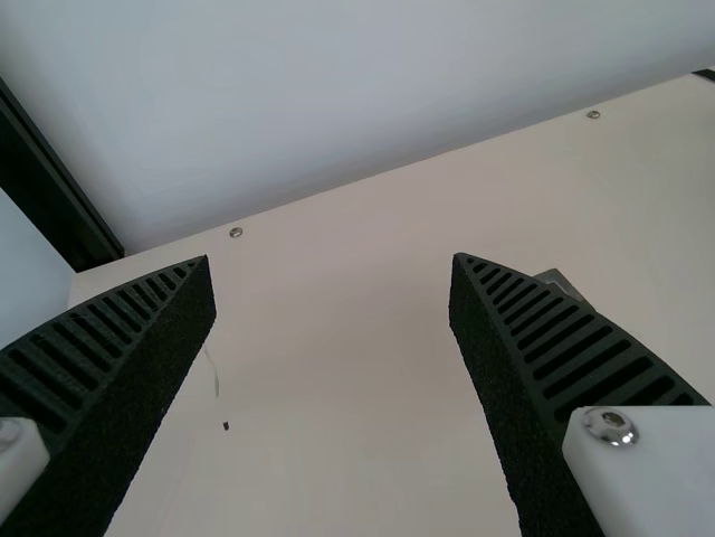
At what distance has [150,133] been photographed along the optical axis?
428 millimetres

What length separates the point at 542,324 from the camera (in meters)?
0.094

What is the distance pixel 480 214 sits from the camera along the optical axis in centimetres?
42.9

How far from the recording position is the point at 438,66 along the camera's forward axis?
490mm

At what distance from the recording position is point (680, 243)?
37.5cm

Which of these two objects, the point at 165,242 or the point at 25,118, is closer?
the point at 25,118

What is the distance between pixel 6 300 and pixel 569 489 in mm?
603

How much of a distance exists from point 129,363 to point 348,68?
1.414 ft

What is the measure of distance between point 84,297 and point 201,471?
0.229m

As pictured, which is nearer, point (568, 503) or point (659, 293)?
point (568, 503)

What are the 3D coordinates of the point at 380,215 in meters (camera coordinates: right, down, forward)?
(0.023, -0.047, 0.445)

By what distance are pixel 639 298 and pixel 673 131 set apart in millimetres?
255

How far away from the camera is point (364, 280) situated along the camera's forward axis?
15.30 inches

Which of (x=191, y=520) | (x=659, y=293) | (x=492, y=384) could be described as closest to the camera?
(x=492, y=384)

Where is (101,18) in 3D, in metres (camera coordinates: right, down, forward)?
(-0.211, -0.200, 0.354)

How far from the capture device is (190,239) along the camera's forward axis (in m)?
0.455

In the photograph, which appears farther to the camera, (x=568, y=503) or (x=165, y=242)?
(x=165, y=242)

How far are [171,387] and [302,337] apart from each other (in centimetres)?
24.8

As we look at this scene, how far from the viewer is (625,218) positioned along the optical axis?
40.2cm

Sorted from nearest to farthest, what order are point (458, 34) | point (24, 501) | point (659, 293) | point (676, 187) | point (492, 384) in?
1. point (24, 501)
2. point (492, 384)
3. point (659, 293)
4. point (676, 187)
5. point (458, 34)

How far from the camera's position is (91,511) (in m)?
0.077

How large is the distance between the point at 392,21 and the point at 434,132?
145 millimetres

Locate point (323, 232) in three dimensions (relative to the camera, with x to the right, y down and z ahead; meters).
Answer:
(-0.034, -0.029, 0.437)
